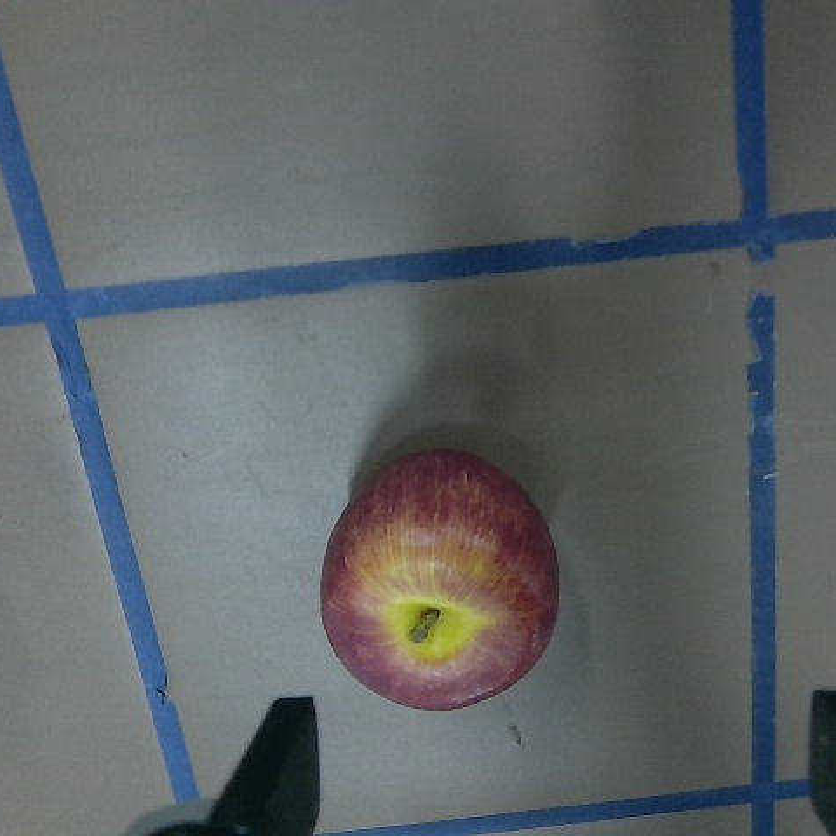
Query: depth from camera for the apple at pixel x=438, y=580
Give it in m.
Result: 0.245
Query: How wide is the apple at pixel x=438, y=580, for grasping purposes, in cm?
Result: 7.5
